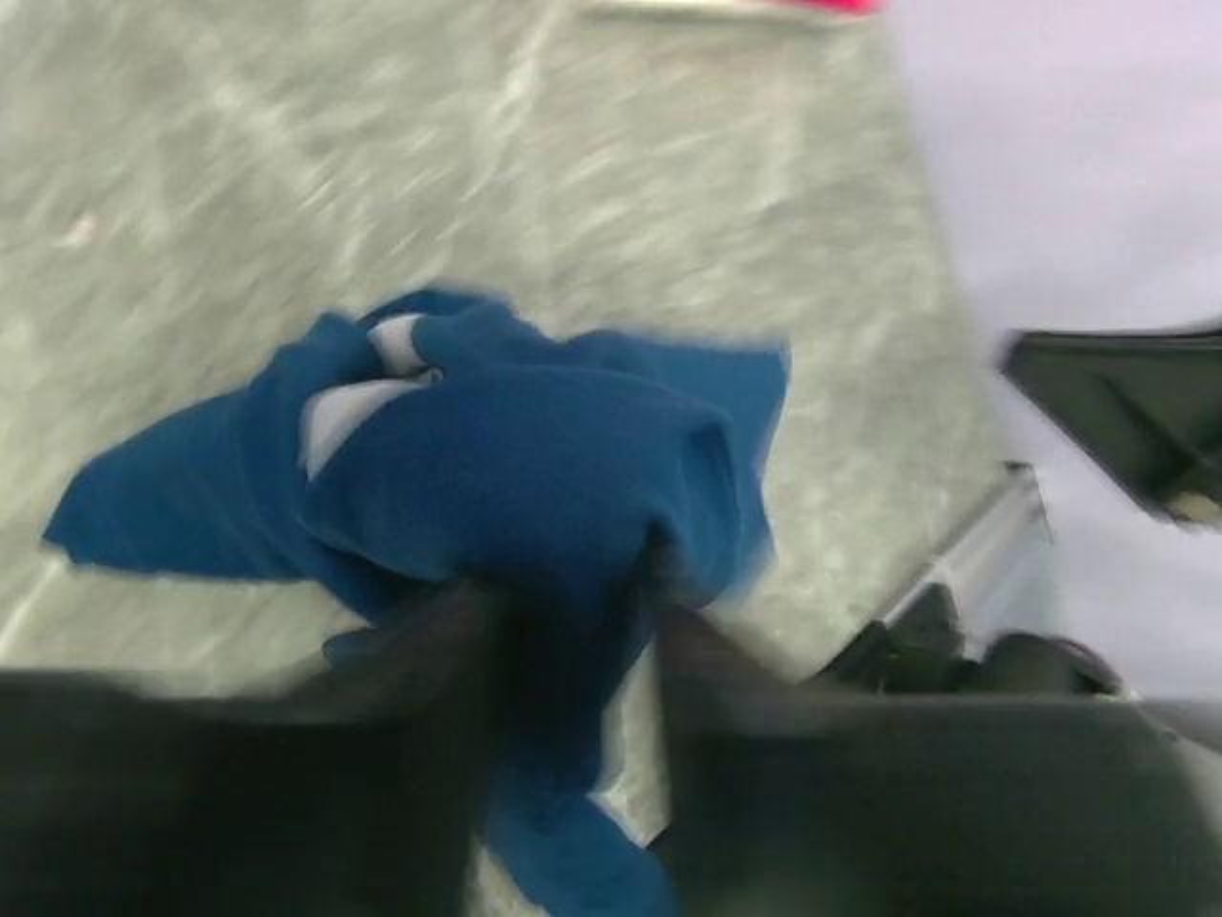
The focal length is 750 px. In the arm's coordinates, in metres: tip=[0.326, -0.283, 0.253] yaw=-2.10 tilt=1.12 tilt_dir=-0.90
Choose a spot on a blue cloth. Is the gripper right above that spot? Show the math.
Blue cloth: at (524, 469)
Where the gripper would land: (578, 552)
Gap right in the image: about -0.017 m
Gap up in the image: about 0.015 m
Image right, in the arm's axes = (cos(yaw), sin(yaw)) = (cos(-2.10), sin(-2.10)) = (-0.505, -0.863)
Image up, in the arm's axes = (-sin(yaw), cos(yaw)) = (0.863, -0.505)
Move = gap right * image right + gap up * image up = -0.017 * (-0.505, -0.863) + 0.015 * (0.863, -0.505) = (0.022, 0.007) m
New position = tip + move = (0.326, -0.283) + (0.022, 0.007) = (0.348, -0.276) m
Distance to move = sqrt(0.022^2 + 0.007^2) = 0.023 m
Lined up (within 0.02 m)? 0.023 >= 0.02, so no
